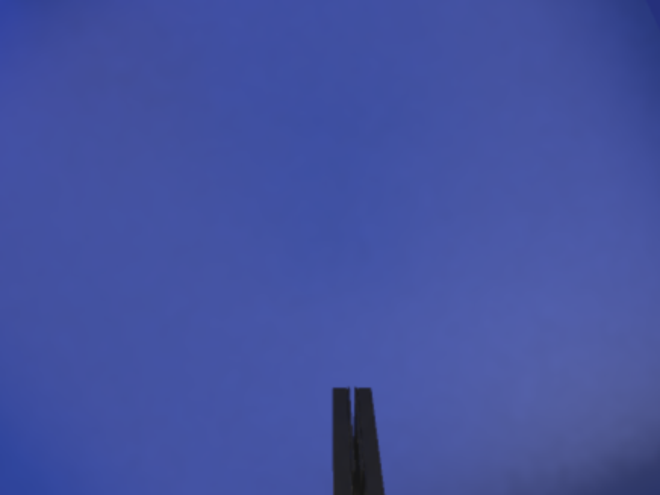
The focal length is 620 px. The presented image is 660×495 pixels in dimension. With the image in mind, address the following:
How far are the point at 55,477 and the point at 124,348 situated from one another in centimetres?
5.9

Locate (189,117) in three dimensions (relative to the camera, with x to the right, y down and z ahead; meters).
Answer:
(-0.041, -0.038, 0.181)

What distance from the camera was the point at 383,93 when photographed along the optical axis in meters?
0.18

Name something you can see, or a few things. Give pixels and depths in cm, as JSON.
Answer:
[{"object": "tray", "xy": [318, 239], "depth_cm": 19.3}]

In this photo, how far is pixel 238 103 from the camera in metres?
0.18

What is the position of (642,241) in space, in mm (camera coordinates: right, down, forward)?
(96, -2, 192)

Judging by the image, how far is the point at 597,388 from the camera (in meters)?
0.21

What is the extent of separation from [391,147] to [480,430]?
0.10 meters

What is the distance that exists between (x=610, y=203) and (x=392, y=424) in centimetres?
10.0

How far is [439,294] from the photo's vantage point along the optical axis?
198 millimetres

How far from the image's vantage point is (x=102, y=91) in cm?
17.9

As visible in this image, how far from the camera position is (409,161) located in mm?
185

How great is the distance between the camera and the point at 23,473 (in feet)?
0.72

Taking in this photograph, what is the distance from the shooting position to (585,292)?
0.648ft

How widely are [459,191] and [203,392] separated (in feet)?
0.35
